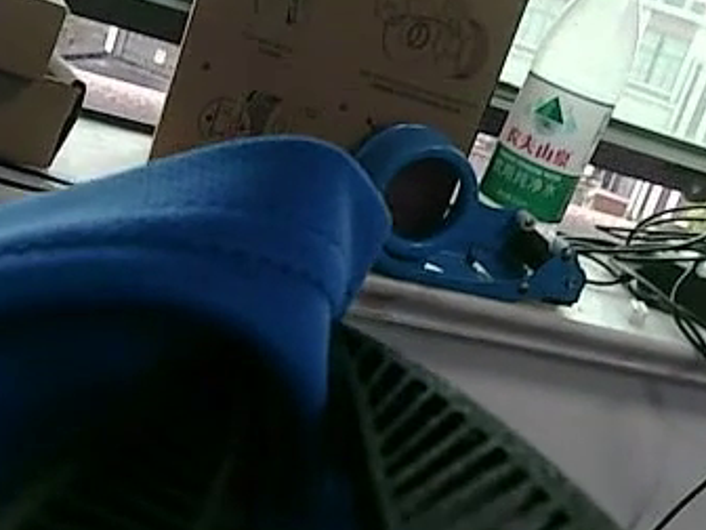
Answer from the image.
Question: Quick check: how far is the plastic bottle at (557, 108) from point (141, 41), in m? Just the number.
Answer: 0.436

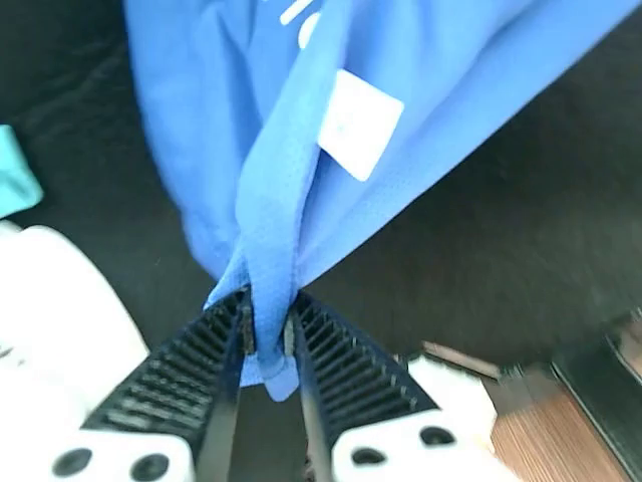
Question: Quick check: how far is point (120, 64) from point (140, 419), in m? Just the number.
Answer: 0.137

